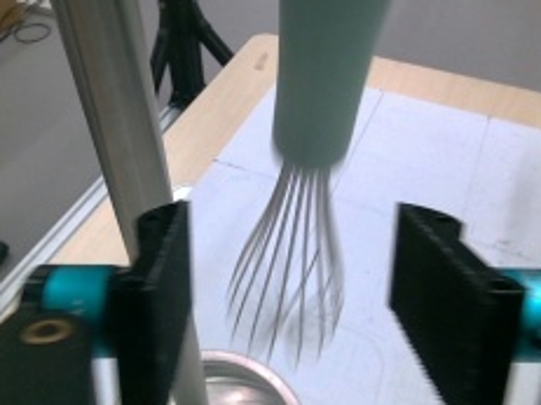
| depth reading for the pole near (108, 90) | 12.6 cm |
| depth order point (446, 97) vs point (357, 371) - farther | point (446, 97) |
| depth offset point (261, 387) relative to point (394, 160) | -17.6 cm |
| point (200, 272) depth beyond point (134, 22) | 32.7 cm |
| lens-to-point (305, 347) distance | 39.9 cm |
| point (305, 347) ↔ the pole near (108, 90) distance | 31.6 cm |
